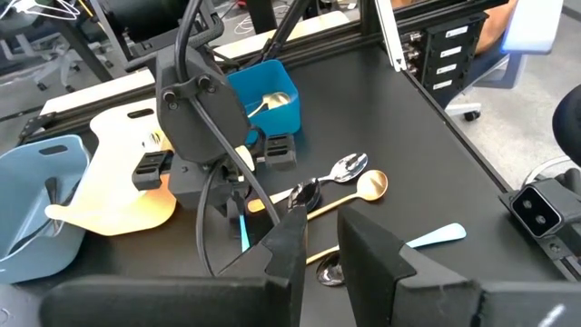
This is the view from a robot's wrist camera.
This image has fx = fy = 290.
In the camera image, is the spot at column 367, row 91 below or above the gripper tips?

Above.

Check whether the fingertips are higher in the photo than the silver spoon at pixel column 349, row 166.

Nope.

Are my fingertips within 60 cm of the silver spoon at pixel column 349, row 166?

Yep.

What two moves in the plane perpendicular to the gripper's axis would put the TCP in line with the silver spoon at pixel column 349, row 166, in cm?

Right: 6.4 cm, then down: 7.7 cm.

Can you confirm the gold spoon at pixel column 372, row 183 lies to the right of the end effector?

Yep.

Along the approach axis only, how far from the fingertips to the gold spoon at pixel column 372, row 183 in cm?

24.1 cm.

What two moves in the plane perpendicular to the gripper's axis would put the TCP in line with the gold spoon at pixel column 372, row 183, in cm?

Right: 8.8 cm, then down: 8.9 cm.

